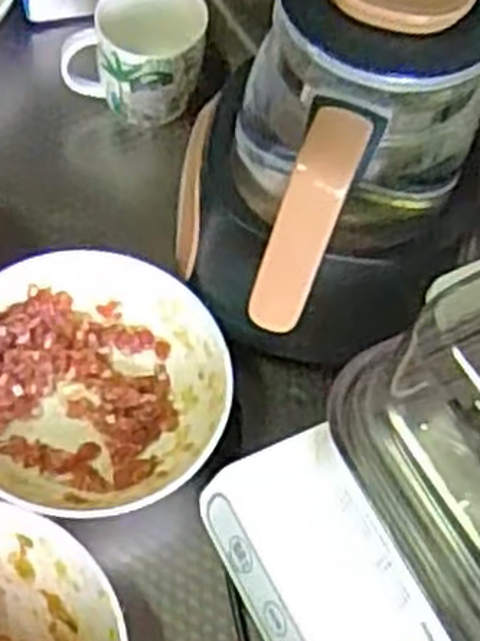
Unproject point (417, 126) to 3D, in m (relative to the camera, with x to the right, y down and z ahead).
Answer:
(0.087, -0.096, 0.524)

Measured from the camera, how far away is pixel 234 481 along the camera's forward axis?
56.0 cm

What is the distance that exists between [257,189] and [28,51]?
0.271 m

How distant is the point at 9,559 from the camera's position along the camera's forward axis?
54.6 centimetres

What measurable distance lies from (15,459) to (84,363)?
82mm

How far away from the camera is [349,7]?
1.625ft

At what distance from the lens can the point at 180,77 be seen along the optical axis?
71.8 centimetres

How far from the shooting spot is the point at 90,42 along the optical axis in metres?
0.718

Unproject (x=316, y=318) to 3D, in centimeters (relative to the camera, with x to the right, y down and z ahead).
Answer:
(4.7, 0.0, 63.9)

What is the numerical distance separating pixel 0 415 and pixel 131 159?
10.62 inches

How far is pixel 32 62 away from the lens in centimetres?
80.9

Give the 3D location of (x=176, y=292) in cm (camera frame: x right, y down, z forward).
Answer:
(-4.1, -1.7, 62.0)

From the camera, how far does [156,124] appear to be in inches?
30.05

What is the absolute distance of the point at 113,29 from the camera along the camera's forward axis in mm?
742

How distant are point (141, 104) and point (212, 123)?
125 mm

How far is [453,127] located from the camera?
535 mm
